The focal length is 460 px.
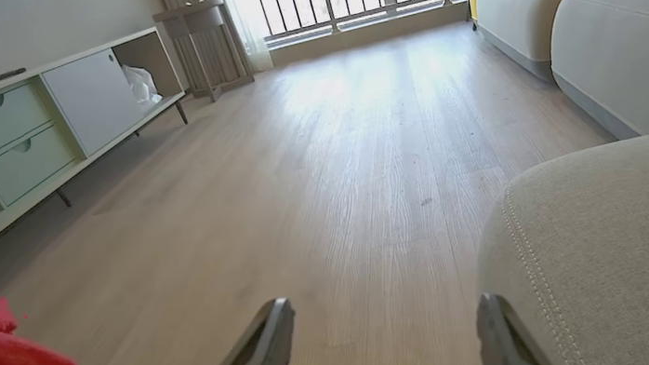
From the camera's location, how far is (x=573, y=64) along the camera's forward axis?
1292mm

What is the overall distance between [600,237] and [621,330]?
8.9 cm

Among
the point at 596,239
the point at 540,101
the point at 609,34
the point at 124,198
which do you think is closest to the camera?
the point at 596,239

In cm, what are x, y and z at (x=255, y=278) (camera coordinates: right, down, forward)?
(-15.8, 22.6, 108.6)

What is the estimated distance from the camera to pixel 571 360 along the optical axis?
23.9 cm

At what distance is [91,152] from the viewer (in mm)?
1869

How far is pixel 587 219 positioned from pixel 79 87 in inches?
76.56

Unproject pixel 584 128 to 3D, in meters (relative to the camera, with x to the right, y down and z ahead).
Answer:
(0.741, -0.157, 1.270)

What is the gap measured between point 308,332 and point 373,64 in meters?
2.150

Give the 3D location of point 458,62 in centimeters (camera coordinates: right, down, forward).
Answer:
(65.7, -57.7, 227.0)

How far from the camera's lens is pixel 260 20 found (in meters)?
3.585

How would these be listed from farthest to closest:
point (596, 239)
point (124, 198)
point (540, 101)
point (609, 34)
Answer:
point (124, 198), point (540, 101), point (609, 34), point (596, 239)

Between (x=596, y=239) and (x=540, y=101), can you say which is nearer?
(x=596, y=239)

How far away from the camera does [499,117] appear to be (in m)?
1.513

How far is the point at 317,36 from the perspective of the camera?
141.24 inches

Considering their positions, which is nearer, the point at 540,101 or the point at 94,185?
the point at 540,101

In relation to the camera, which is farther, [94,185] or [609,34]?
[94,185]

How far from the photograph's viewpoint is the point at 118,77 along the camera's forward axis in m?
2.133

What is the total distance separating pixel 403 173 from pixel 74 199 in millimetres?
1443

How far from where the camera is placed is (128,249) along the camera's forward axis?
1453mm

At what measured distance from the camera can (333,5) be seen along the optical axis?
3.577m

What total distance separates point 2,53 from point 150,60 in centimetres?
65.9

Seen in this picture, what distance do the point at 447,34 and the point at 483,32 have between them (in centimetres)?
55.6
